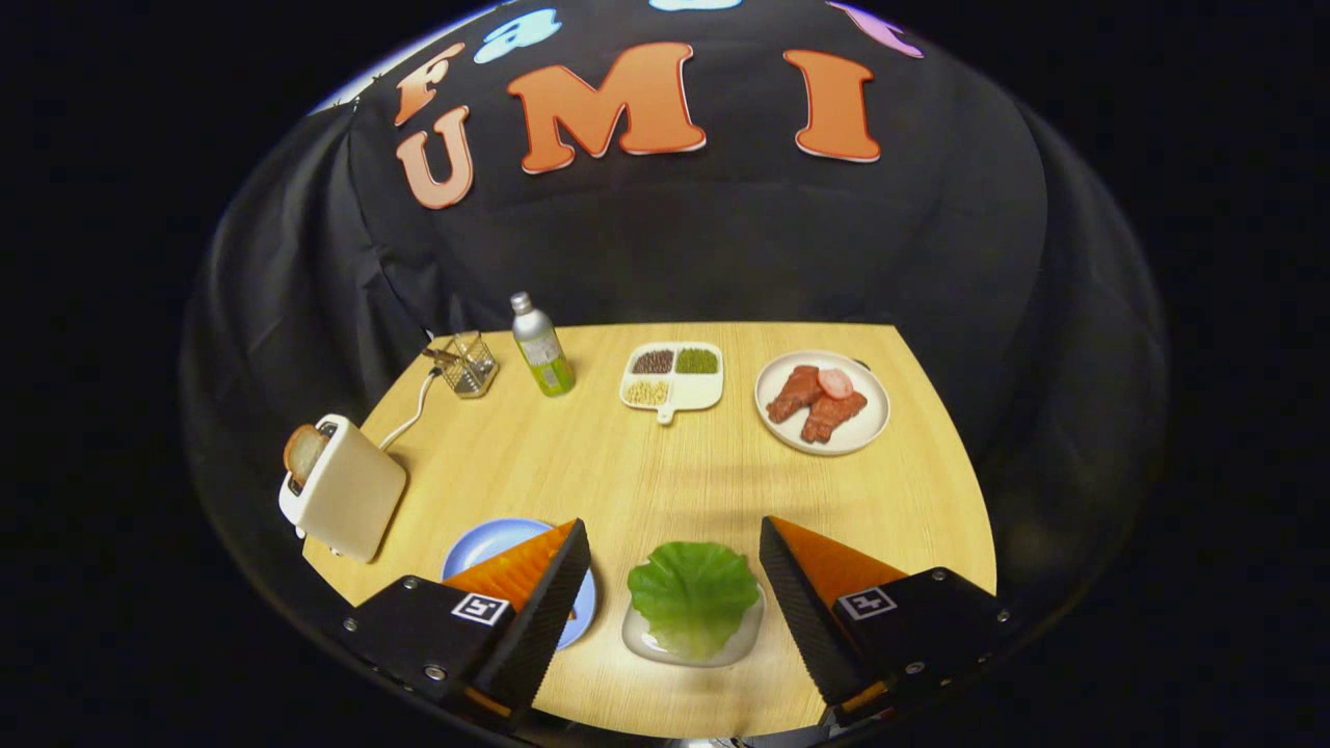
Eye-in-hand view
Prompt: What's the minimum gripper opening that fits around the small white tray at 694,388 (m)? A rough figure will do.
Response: Close to 0.16 metres.

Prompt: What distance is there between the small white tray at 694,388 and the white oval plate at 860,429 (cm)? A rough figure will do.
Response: The distance is about 25 centimetres.

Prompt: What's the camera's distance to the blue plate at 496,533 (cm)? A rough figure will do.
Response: It's roughly 33 centimetres from the lens.

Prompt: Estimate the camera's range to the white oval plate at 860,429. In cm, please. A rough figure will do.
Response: Roughly 41 centimetres.

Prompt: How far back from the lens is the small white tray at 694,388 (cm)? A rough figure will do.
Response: Somewhere near 51 centimetres.

